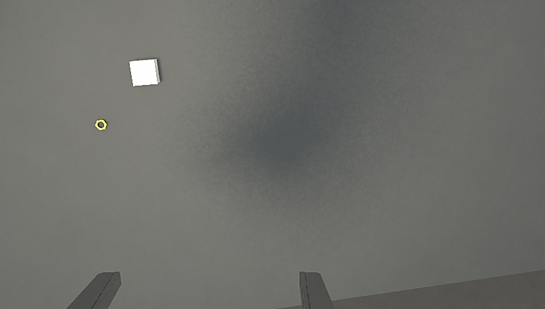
- distance, fingertips to the nut: 0.310 m.
- end effector approach distance the cube: 0.262 m.
- lateral correction for the spot at (104, 60): Left: 0.139 m.
- end effector lateral offset to the cube: Left: 0.095 m.
- TCP aim correction toward the spot at (108, 88): Left: 0.138 m, up: 0.029 m.
- Up or down in image to aim the gripper at the cube: Up.
